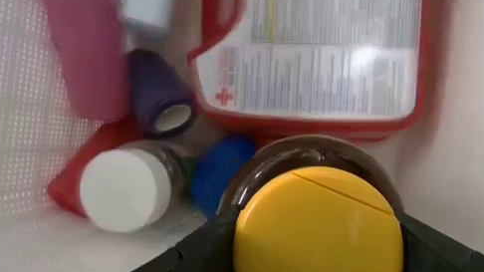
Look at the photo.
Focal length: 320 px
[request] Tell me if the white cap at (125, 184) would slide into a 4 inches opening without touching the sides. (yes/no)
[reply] yes
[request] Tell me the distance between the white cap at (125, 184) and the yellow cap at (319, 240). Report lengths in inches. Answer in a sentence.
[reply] The straight-line distance between the white cap at (125, 184) and the yellow cap at (319, 240) is 6.1 inches.
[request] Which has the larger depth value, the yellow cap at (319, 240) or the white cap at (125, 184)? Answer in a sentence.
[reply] Between the yellow cap at (319, 240) and the white cap at (125, 184), the object deeper in the scene is the white cap.
